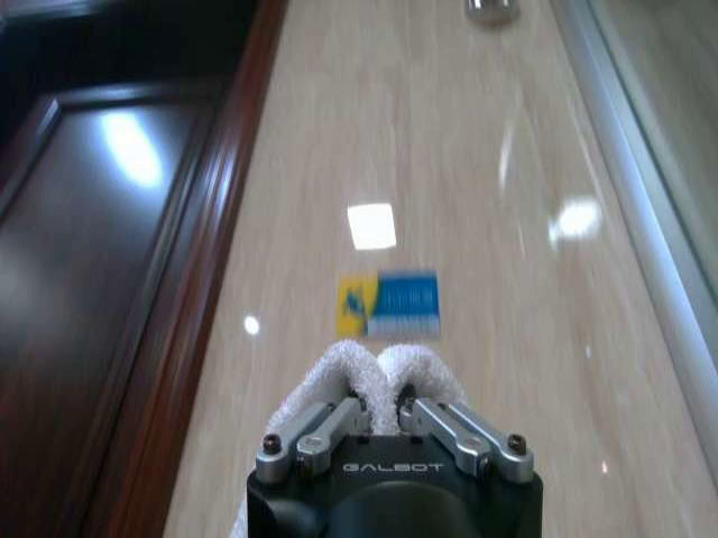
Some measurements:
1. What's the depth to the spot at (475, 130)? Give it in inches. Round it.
about 18 inches
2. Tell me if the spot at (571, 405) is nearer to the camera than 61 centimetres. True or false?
true
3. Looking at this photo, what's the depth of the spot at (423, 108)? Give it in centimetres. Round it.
about 49 centimetres
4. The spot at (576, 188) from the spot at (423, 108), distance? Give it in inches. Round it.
about 8 inches
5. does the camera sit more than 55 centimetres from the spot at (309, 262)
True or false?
false
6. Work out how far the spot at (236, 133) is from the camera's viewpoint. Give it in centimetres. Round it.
about 51 centimetres
